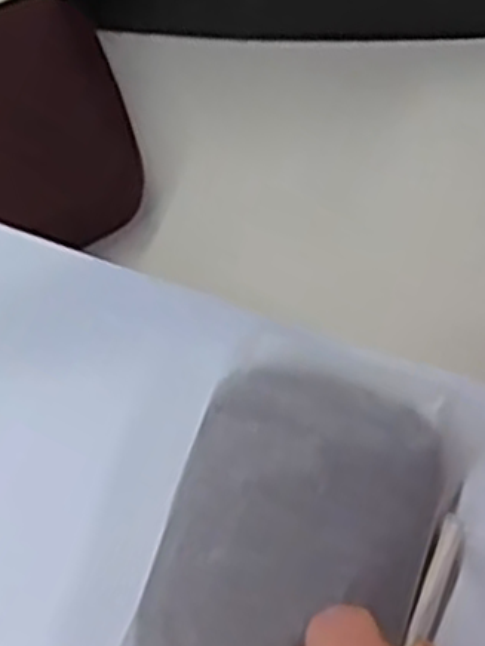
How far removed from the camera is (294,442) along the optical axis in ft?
1.085

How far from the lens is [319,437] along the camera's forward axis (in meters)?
0.331

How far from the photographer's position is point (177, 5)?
41.8 cm

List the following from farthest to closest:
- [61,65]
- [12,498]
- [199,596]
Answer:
[61,65], [12,498], [199,596]

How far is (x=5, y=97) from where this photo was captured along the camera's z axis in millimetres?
401

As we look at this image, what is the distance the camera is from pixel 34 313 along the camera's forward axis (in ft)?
1.244

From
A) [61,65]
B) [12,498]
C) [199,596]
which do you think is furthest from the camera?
[61,65]

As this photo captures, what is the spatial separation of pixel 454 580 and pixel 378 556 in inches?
1.30

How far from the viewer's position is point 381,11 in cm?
40.5

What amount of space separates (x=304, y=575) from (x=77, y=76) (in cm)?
21.3

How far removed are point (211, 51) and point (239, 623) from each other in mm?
233

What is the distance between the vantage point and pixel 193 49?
0.427 meters

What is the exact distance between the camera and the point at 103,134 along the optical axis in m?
0.399

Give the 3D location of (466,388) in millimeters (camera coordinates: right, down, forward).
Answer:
(78, 23, 354)

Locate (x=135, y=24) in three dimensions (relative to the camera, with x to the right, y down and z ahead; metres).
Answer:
(-0.045, -0.126, 0.430)

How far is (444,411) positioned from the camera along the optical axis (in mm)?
343

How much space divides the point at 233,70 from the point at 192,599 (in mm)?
217

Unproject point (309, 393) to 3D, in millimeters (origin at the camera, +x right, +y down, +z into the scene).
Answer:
(22, 23, 338)

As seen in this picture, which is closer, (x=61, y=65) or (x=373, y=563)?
(x=373, y=563)

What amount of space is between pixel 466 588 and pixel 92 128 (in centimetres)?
21.9

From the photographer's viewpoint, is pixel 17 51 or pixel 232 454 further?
pixel 17 51

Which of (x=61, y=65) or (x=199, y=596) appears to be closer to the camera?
(x=199, y=596)

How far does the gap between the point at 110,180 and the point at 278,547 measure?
154mm
